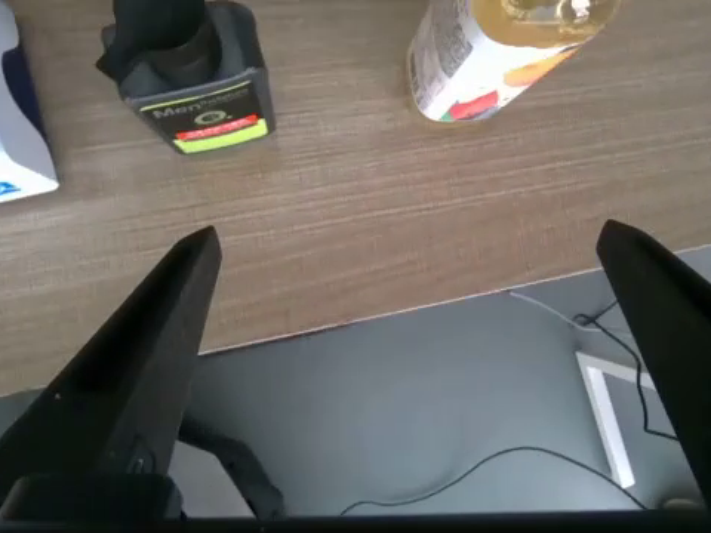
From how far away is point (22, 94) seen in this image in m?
0.27

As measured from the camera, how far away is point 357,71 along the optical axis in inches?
12.32

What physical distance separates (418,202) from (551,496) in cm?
106.5

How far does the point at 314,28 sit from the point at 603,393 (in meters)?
1.11

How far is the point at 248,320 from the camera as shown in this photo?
0.31m

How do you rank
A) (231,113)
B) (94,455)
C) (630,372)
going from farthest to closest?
(630,372), (231,113), (94,455)

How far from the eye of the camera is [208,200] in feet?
0.99

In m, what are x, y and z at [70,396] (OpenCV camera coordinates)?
(-0.042, 0.019, 0.073)

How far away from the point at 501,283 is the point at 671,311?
0.24 metres

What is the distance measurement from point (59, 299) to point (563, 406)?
1101 mm

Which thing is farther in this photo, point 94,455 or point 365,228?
point 365,228

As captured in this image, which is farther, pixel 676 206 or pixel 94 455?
pixel 676 206

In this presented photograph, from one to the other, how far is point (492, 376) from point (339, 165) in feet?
2.97

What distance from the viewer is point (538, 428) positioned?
1108 mm

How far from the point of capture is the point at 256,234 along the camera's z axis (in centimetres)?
30.6

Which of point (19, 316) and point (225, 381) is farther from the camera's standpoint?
point (225, 381)

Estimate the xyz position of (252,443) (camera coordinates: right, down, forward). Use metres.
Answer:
(-0.215, 0.370, 1.022)

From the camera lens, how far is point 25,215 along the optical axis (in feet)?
0.96

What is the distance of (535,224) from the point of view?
1.070 feet

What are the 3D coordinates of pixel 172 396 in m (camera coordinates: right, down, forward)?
(-0.034, 0.024, 0.090)

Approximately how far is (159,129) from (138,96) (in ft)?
0.13

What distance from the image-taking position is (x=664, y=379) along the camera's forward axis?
9.3 cm

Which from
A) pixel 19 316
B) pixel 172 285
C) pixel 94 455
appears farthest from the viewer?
pixel 19 316
